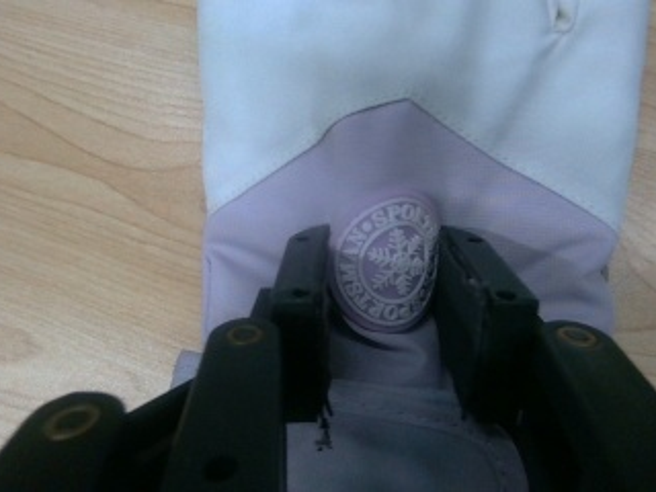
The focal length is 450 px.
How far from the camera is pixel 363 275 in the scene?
0.09 meters

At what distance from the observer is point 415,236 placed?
9.2cm

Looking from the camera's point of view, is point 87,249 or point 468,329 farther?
point 87,249

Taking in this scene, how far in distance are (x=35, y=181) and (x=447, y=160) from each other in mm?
122

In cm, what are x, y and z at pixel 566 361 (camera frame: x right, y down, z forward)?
(3.4, 1.6, 6.2)

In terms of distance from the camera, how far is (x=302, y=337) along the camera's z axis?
0.07m

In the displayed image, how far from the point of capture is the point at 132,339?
12.6cm

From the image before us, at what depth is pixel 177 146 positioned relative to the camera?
13.4 cm

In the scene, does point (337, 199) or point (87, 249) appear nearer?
point (337, 199)

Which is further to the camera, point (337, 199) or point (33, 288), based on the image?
point (33, 288)

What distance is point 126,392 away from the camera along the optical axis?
0.405 ft

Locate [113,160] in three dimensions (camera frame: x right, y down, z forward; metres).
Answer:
(-0.064, -0.026, 0.135)

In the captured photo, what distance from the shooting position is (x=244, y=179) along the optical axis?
0.10 meters

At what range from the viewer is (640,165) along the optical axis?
0.11 meters

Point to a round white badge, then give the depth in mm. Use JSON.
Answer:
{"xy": [388, 259], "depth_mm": 92}

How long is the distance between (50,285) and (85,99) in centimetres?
5.8

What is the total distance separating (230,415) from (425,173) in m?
0.07
